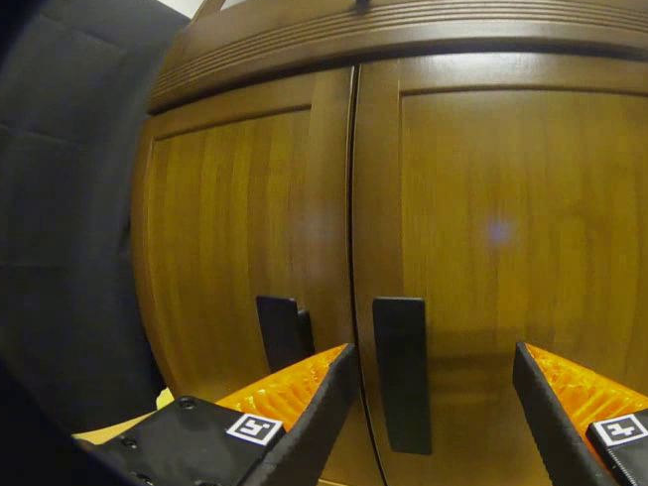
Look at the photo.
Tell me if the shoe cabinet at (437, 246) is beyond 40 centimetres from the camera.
No.

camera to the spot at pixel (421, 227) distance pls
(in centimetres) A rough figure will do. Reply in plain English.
The camera sees the spot at pixel (421, 227) at a depth of 19 centimetres.

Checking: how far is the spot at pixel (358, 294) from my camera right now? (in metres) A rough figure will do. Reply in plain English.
Along the camera's viewing axis, the spot at pixel (358, 294) is 0.21 metres out.

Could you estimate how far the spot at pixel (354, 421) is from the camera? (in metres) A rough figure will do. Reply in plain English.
The camera sees the spot at pixel (354, 421) at a depth of 0.22 metres.

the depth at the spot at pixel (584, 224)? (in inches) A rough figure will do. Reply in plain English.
The camera sees the spot at pixel (584, 224) at a depth of 6 inches.

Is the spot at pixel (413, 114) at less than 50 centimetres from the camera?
Yes.

